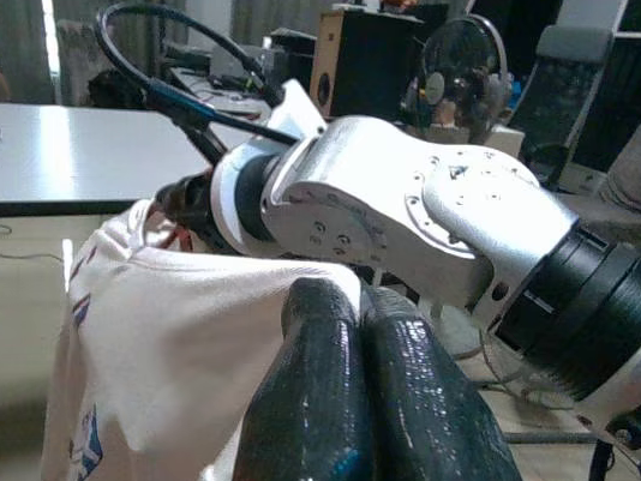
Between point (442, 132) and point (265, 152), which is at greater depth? point (442, 132)
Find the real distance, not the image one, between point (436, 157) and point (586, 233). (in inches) about 2.5 inches
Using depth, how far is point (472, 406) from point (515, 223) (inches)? about 5.0 inches
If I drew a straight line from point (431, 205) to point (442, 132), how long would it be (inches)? about 50.9 inches
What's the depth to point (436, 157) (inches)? about 7.9 inches
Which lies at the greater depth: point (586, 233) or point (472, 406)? point (586, 233)
